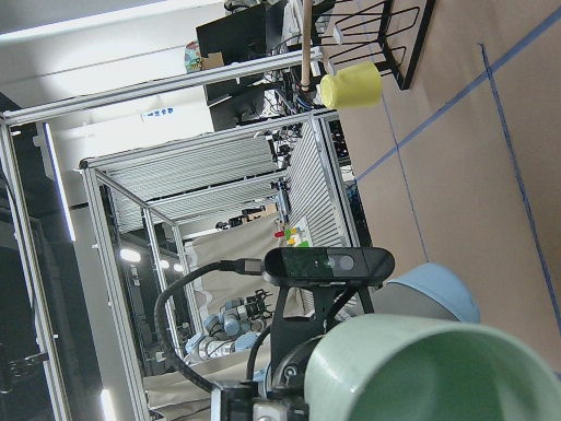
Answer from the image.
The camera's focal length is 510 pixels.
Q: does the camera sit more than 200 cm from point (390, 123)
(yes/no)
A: no
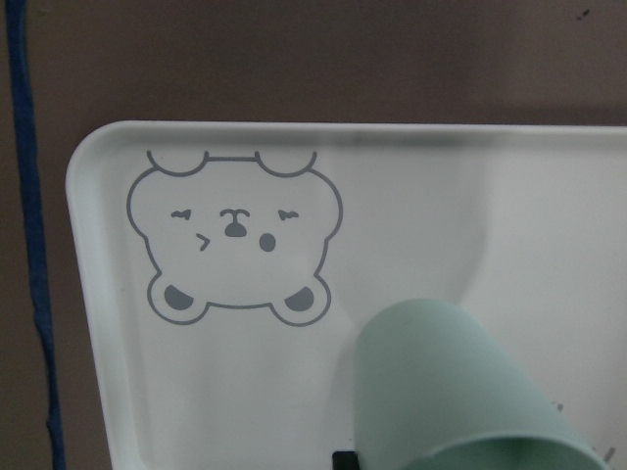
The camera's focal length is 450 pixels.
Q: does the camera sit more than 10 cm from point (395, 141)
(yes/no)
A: yes
